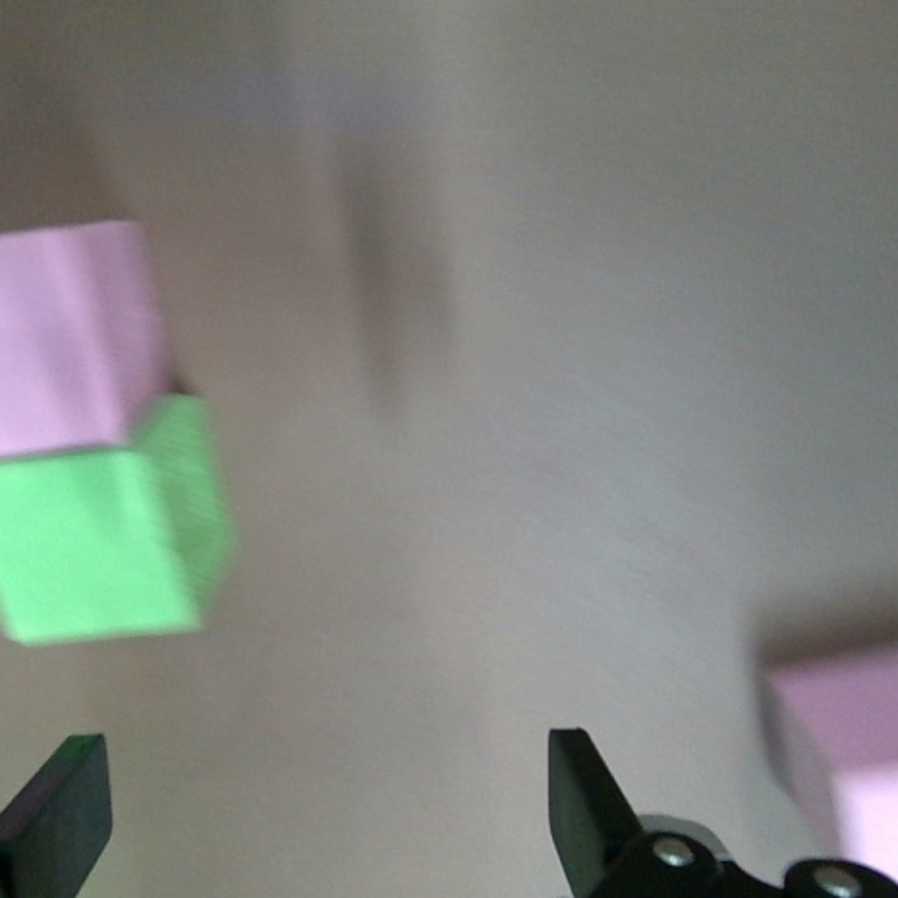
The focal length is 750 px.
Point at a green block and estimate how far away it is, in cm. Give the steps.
Pixel: (107, 541)
Opposite edges: (78, 453), (138, 634)
Size in the image = sqrt((138 - 78)^2 + (634 - 453)^2) = 191 px
Physical size: about 6.0 cm
Distance from the camera = focal length * physical size / size in the image = 750 * 6.0 / 191 = 23.6 cm
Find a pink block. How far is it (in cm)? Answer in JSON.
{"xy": [12, 346], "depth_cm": 20.6}
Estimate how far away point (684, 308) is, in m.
0.25
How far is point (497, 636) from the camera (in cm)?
29.7
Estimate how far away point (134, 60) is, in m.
0.23
